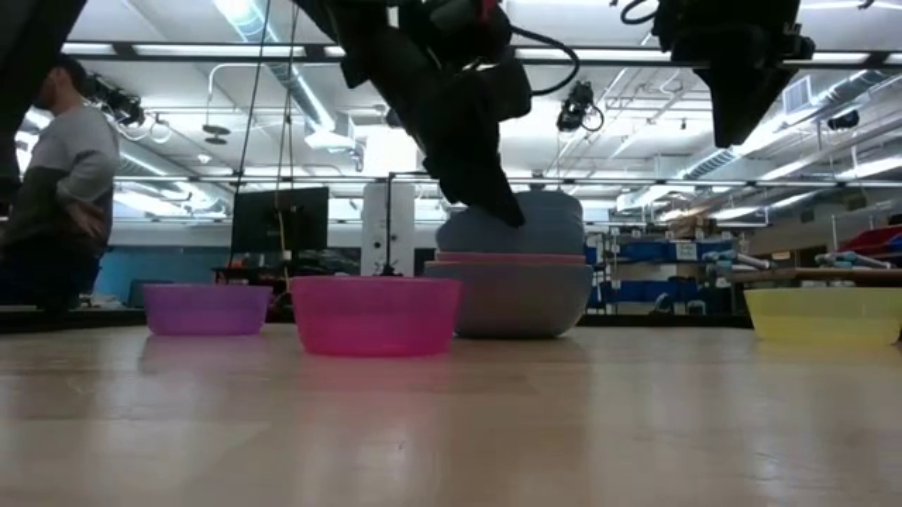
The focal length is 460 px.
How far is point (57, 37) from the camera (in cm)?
41.2
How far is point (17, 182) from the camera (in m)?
0.410
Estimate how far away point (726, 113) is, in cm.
41.7
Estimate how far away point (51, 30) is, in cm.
40.4
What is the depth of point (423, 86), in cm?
39.0
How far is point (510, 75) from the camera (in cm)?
38.7
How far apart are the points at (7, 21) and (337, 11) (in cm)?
26.9
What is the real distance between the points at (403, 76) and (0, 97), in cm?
33.6
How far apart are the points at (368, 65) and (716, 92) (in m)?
0.314
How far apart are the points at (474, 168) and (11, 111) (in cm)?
40.2
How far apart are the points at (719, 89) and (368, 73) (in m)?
0.316
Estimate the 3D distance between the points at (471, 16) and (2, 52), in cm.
39.0
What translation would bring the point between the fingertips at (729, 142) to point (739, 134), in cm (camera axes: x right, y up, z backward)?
1.3, 0.9, -0.5
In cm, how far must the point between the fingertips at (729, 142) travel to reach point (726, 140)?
2.2
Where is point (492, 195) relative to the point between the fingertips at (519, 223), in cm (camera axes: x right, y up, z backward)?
-2.5, 2.2, 1.9
